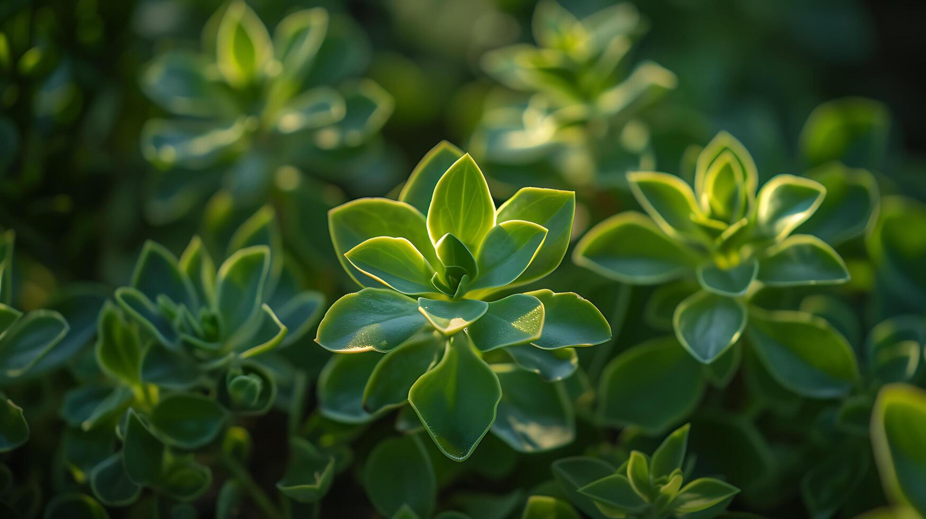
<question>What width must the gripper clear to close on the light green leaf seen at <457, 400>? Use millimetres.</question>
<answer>approx. 23 millimeters</answer>
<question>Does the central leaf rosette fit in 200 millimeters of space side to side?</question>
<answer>yes</answer>
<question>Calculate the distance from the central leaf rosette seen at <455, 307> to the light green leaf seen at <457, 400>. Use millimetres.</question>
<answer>approx. 25 millimeters</answer>
